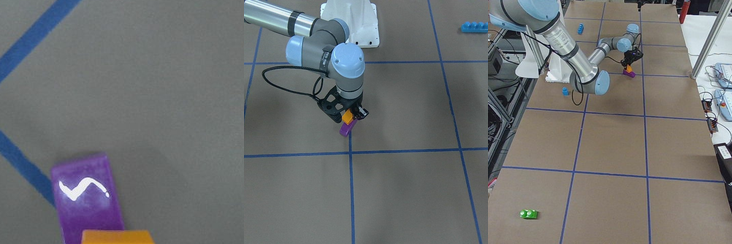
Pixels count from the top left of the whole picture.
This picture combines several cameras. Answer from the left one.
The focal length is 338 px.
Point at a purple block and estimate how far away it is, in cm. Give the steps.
Location: (89, 201)
Endpoints: (61, 229), (121, 216)
Size in pixels = sqrt((121 - 61)^2 + (229 - 216)^2) = 61 px
True size ≈ 3.2 cm
Depth = focal length * true size / size in pixels = 338 * 3.2 / 61 = 17.7 cm
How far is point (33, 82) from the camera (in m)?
0.193
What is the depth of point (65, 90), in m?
0.193
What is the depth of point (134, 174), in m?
0.195
